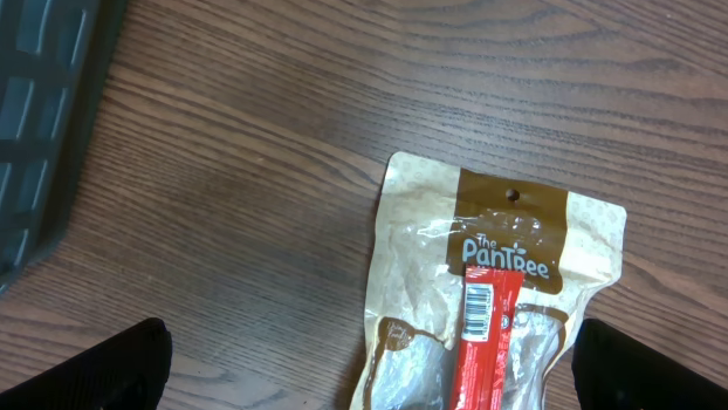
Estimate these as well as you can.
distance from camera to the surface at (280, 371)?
25cm.
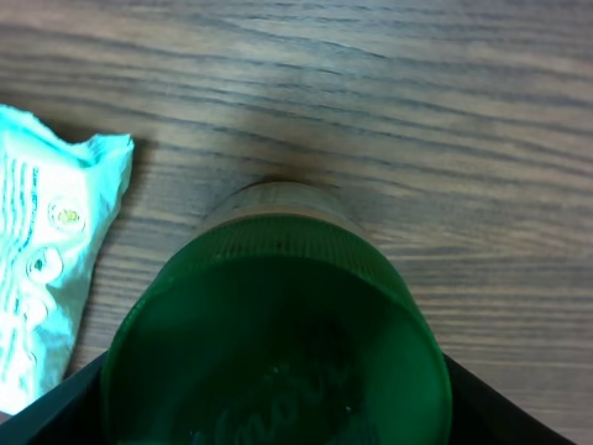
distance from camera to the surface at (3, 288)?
13cm.
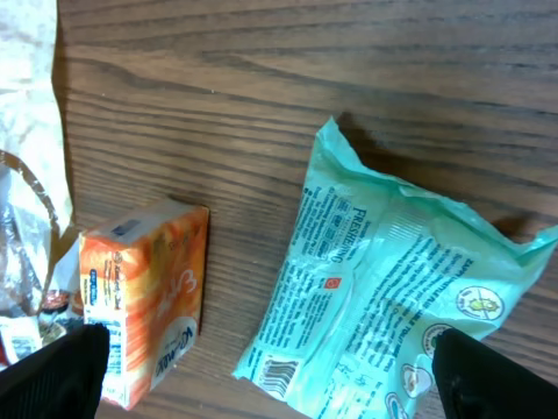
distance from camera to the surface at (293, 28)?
14cm.
